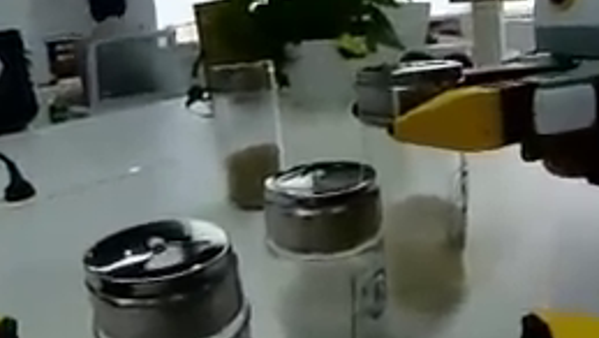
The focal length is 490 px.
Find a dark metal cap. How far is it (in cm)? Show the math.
Position in the image: (322, 207)
Edge pixels: (267, 208), (380, 208)
Span in pixels = 380 - 267 = 113 px
True span: about 4.1 cm
Distance from the camera = focal length * true span / span in pixels = 490 * 4.1 / 113 = 17.8 cm
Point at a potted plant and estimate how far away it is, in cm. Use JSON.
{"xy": [308, 10], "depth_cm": 96.1}
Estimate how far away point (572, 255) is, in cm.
24.6
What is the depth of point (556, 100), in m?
0.188
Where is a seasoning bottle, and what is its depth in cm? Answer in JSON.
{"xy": [163, 285], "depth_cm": 11.1}
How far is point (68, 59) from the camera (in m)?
3.046
